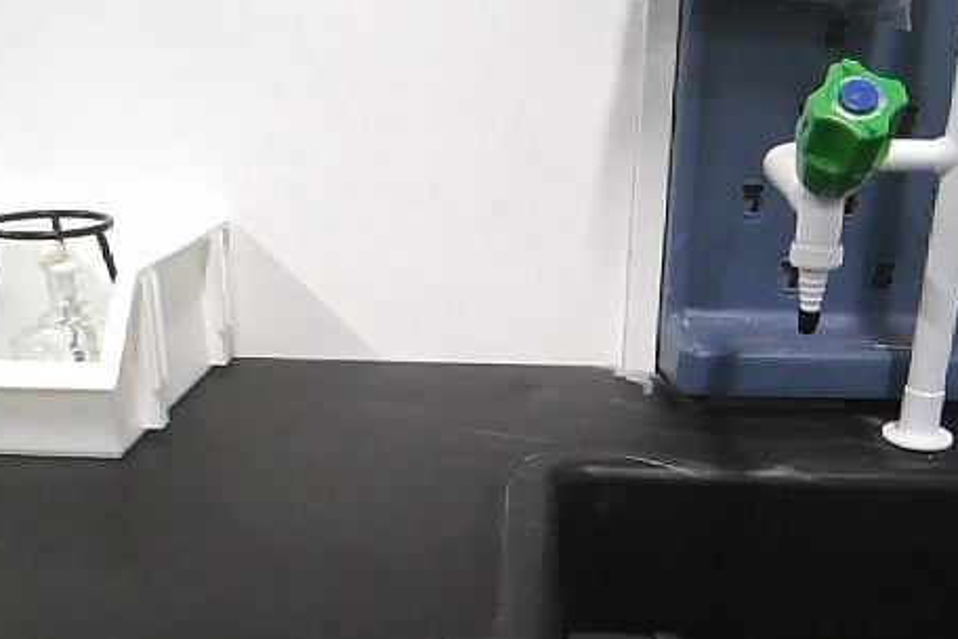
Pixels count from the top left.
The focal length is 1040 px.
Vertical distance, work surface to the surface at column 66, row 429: 21 mm
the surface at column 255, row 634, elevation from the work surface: 0 mm
